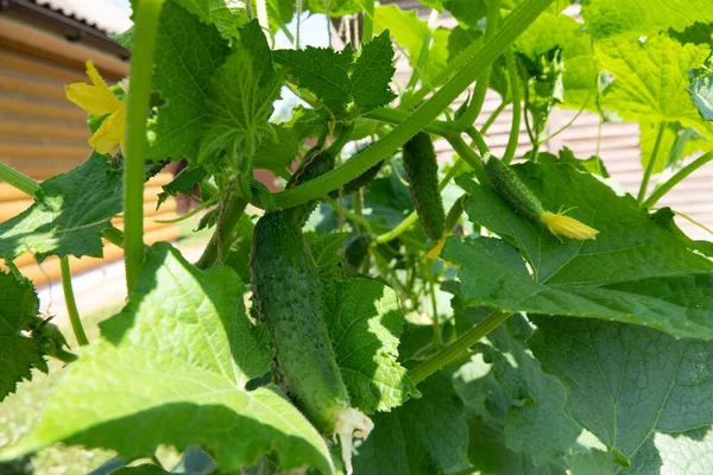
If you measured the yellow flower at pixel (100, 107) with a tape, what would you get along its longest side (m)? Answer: 0.038 m
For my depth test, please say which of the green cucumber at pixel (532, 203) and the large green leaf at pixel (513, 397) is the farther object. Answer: The large green leaf
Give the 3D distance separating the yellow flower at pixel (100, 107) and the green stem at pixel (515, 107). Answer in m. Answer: 0.224 m
